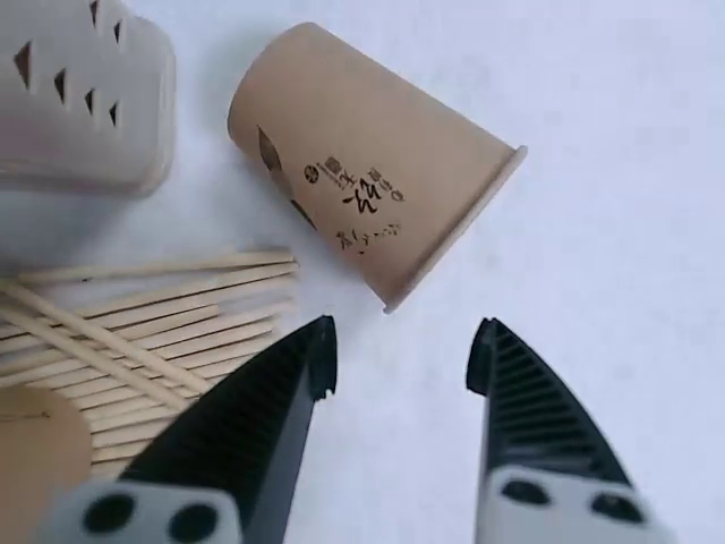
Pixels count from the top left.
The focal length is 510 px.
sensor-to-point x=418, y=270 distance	142 mm
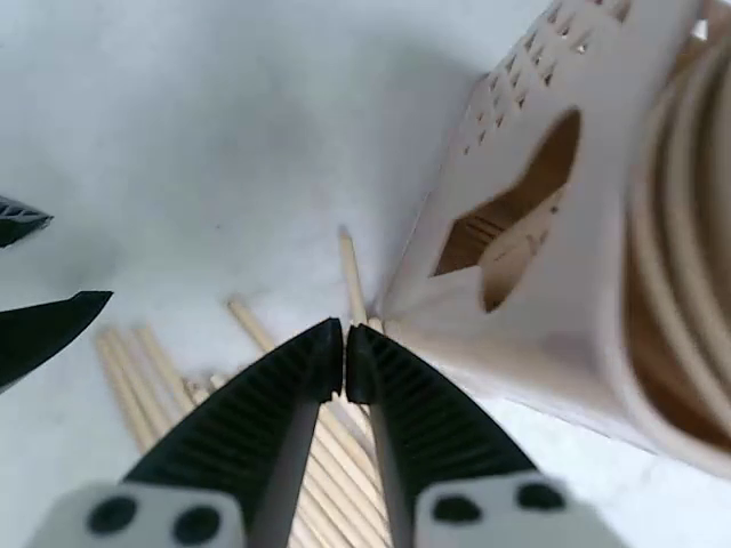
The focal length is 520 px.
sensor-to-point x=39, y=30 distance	220 mm
